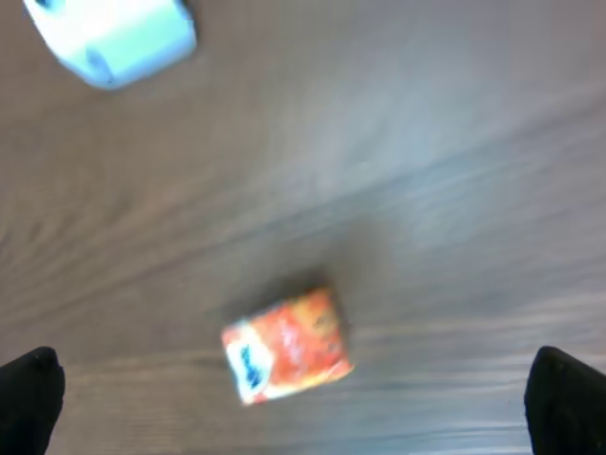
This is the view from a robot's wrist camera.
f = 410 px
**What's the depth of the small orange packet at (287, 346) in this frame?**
Roughly 26.2 centimetres.

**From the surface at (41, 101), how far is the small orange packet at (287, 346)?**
It comes to 27.8 centimetres.

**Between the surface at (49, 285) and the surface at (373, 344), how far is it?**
Looks like 25.7 centimetres.

